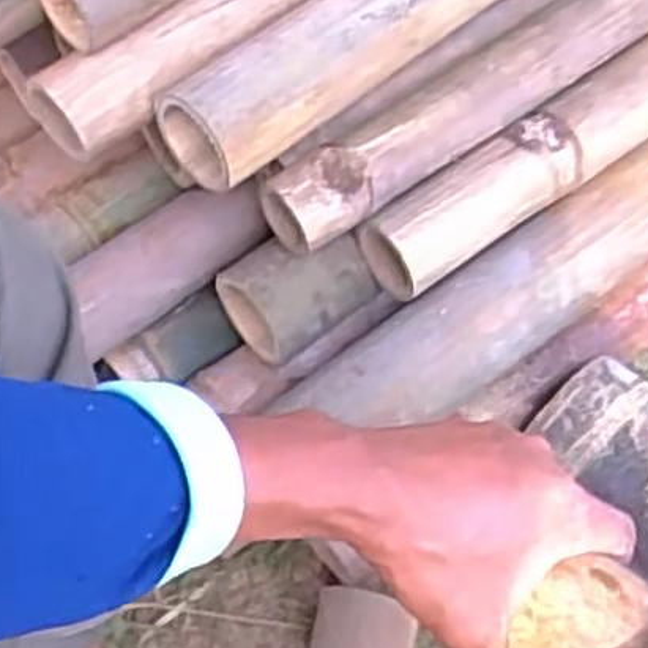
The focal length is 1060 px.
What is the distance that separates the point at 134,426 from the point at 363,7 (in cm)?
32.1

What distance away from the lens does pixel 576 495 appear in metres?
0.47

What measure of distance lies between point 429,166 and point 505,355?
0.404 ft

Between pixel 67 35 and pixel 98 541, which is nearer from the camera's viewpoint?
pixel 98 541

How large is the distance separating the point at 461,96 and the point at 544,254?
0.11m

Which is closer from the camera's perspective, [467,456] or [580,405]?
[467,456]

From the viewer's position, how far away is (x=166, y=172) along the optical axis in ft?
2.29

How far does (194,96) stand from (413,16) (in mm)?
146

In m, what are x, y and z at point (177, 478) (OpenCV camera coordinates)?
(-0.053, 0.056, 0.387)

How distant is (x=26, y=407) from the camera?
14.64 inches

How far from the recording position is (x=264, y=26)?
613mm

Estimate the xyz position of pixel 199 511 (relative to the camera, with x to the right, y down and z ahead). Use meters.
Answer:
(-0.046, 0.069, 0.399)

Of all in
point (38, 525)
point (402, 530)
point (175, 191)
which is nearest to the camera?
point (38, 525)

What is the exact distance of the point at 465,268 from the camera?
2.135 feet

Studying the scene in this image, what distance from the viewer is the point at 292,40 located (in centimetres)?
59.0

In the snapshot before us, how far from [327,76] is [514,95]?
5.01 inches

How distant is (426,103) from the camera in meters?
0.63

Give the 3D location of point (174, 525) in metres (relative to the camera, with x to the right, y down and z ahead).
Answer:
(-0.054, 0.073, 0.387)

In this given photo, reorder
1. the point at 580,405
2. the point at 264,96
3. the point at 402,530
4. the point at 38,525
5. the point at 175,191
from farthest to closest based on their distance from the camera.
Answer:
1. the point at 175,191
2. the point at 580,405
3. the point at 264,96
4. the point at 402,530
5. the point at 38,525

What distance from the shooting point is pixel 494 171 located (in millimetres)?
633

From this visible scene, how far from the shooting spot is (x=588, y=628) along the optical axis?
455 millimetres

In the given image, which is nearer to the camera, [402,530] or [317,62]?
[402,530]

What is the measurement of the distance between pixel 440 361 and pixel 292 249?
0.358 ft
